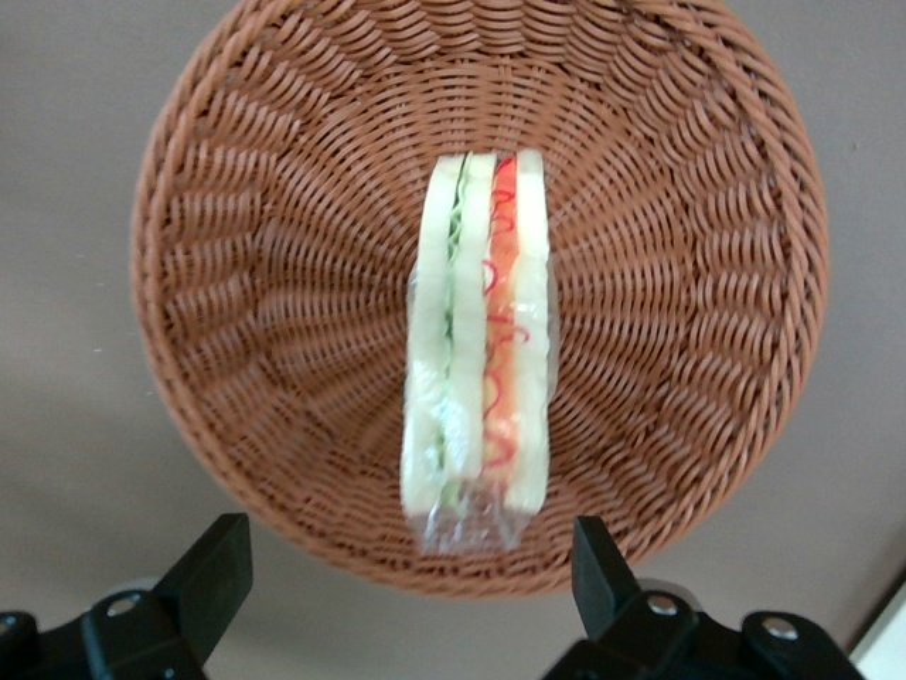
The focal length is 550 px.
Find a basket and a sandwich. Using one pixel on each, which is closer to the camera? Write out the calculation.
Basket: at (227, 298), depth ≈ 26.9 cm
Sandwich: at (473, 353), depth ≈ 18.9 cm
Compare the depths: 18.9 < 26.9
Answer: sandwich
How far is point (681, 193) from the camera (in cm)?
25.2
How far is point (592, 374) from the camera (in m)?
0.28
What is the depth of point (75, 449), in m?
0.33
